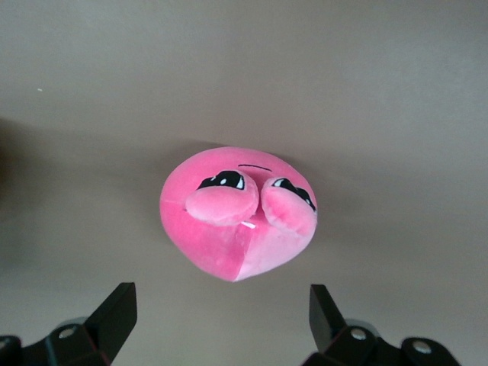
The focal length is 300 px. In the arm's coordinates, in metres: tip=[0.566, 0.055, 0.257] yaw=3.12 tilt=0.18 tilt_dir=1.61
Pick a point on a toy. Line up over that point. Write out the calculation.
Toy: at (238, 209)
Where the gripper would land: (233, 173)
Gap right in the picture: about 0.007 m
Gap up in the picture: about 0.020 m (measured parallel to the ground, though from here the point appears below the landing spot)
Picture right, in the arm's axes = (cos(yaw), sin(yaw)) = (cos(3.12), sin(3.12)) = (-1.000, 0.022)
Picture up, in the arm's axes = (-sin(yaw), cos(yaw)) = (-0.022, -1.000)
Move = gap right * picture right + gap up * picture up = 0.007 * (-1.000, 0.022) + 0.020 * (-0.022, -1.000) = (-0.007, -0.020) m
New position = tip + move = (0.566, 0.055) + (-0.007, -0.020) = (0.559, 0.035) m
Distance to move = sqrt((-0.007)^2 + (-0.020)^2) = 0.021 m
Lined up to begin with (within 0.02 m)? 0.021 >= 0.02, so no
